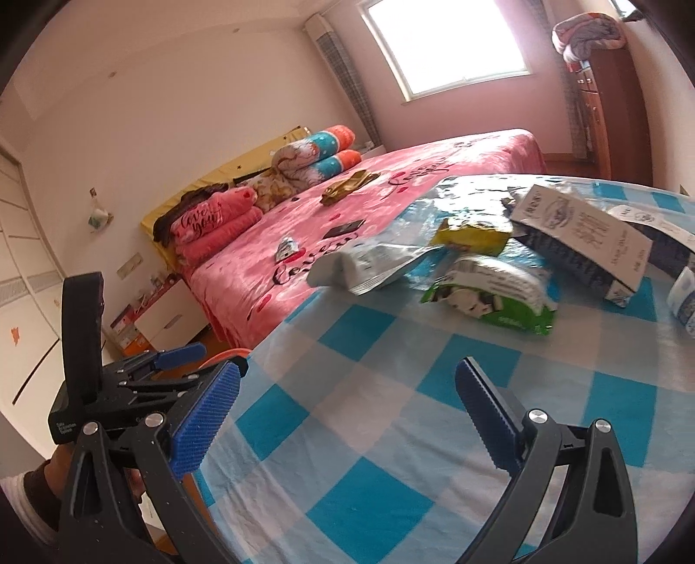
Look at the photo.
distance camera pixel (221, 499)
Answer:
I'd say 138 mm.
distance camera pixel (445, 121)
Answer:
I'd say 2285 mm.
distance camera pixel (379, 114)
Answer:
I'd say 2703 mm.
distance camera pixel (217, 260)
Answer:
I'd say 1465 mm.
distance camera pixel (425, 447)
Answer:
I'd say 133 mm.
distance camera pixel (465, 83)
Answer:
I'd say 1865 mm.
